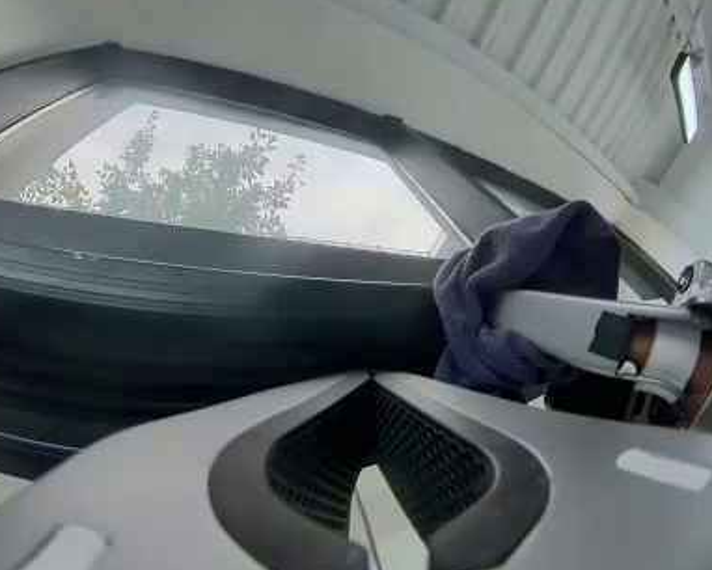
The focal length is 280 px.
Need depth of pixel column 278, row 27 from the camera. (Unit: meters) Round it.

0.59m.

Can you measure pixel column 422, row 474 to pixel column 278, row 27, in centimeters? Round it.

97cm.

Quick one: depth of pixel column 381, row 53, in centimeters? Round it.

71cm.

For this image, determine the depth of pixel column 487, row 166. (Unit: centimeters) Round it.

111cm.

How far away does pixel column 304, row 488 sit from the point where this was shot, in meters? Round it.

0.08m.

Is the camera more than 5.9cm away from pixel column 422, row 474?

Yes.

